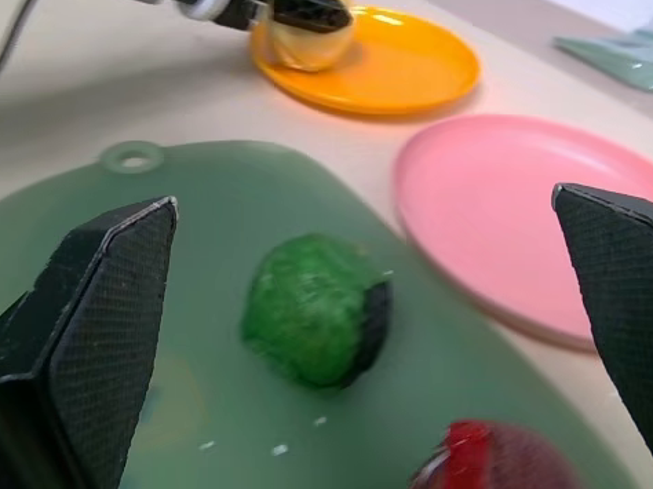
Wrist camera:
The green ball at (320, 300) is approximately 54 millimeters in width.
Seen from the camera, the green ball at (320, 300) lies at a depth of 191 millimeters.
